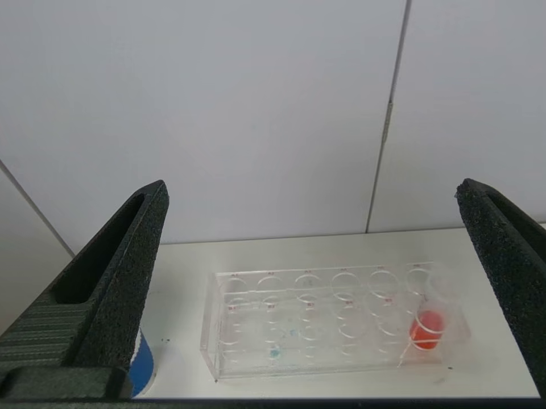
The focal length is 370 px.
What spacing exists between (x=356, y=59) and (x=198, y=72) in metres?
0.138

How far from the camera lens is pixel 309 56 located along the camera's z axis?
0.312m

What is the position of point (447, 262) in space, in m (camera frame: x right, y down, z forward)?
(0.224, 0.075, 0.463)

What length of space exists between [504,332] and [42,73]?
1.737 feet

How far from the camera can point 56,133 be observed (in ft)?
1.232

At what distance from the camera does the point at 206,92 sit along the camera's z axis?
1.113 feet

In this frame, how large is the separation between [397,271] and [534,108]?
0.747 ft

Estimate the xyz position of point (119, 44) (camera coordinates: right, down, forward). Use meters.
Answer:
(-0.127, -0.134, 0.306)

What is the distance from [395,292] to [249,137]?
0.241 meters

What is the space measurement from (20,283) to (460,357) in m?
0.681

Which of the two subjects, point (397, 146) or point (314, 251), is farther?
point (314, 251)

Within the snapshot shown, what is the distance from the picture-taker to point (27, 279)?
628 mm

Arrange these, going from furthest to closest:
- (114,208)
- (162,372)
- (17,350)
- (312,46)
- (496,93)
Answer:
(114,208) → (162,372) → (496,93) → (312,46) → (17,350)

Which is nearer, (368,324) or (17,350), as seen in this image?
(17,350)

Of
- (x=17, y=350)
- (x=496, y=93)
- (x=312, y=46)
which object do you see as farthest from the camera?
(x=496, y=93)

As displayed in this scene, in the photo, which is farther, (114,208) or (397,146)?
(114,208)

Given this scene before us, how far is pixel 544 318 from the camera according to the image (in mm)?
77

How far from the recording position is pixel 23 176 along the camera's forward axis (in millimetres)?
420

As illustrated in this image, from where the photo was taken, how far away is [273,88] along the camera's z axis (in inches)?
13.22

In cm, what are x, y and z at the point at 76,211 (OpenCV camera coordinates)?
(-24.3, 0.8, 46.0)

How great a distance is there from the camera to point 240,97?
343mm

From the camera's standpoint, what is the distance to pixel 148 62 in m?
0.317

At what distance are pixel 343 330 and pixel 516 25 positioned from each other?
0.326 meters
